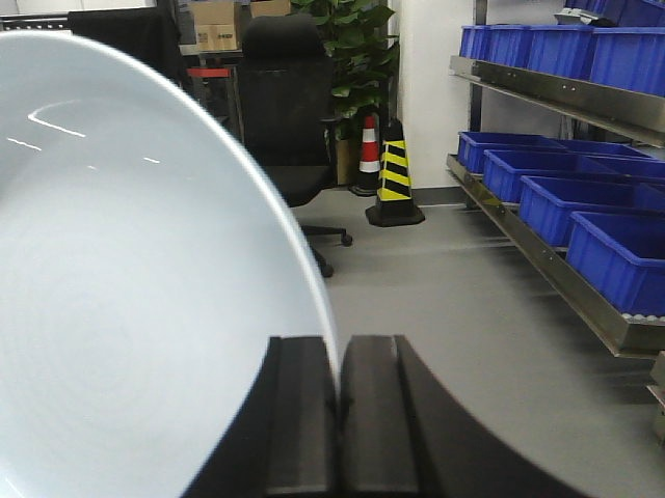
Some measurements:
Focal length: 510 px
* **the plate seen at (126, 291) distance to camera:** 169 millimeters
